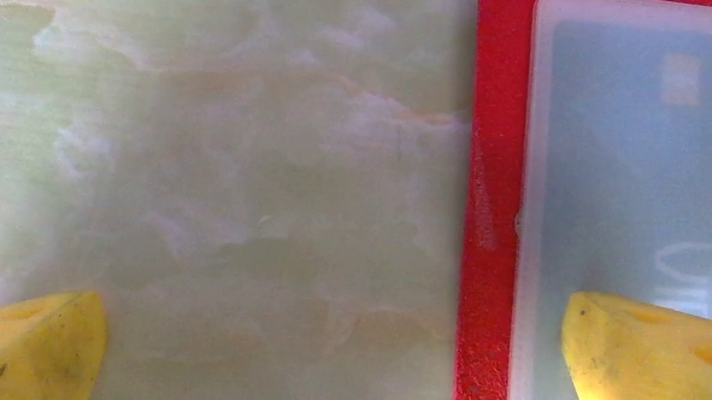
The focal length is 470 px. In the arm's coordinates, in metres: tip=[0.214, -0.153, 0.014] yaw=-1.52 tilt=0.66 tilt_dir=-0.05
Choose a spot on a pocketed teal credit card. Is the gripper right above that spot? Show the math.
Pocketed teal credit card: at (617, 218)
Spot straight below the gripper: (330, 284)
Gap right in the picture ≈ 0.061 m
Gap up in the picture ≈ 0.014 m
Picture right, in the arm's axes = (cos(yaw), sin(yaw)) = (cos(-1.52), sin(-1.52)) = (0.051, -0.999)
Picture up, in the arm's axes = (-sin(yaw), cos(yaw)) = (0.999, 0.051)
Move = gap right * picture right + gap up * picture up = 0.061 * (0.051, -0.999) + 0.014 * (0.999, 0.051) = (0.017, -0.060) m
Goal = tip + move = (0.214, -0.153) + (0.017, -0.060) = (0.231, -0.213) m
Length of the move = sqrt(0.017^2 + (-0.060)^2) = 0.062 m
Lined up (within 0.02 m)? 0.062 >= 0.02, so no
